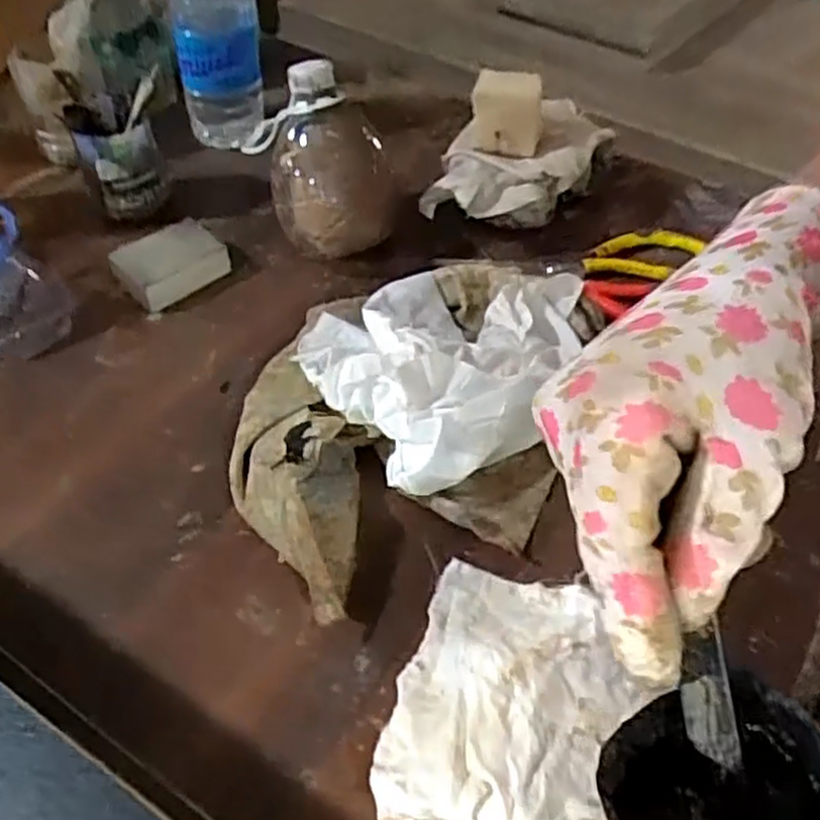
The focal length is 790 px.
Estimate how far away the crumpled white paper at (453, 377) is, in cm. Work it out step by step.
Endpoints: (296, 350), (580, 350)
Actual span ~ 17.9 cm
Apparent span = 580 - 296 = 284 px
Distance from the camera = focal length * actual span / apparent span = 790 * 17.9 / 284 = 49.8 cm
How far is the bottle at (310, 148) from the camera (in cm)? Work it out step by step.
Endpoints: (290, 65), (381, 243)
Actual span ~ 14.5 cm
Apparent span = sqrt((381 - 290)**2 + (243 - 65)**2) = 200 px
Distance from the camera = focal length * actual span / apparent span = 790 * 14.5 / 200 = 57.3 cm
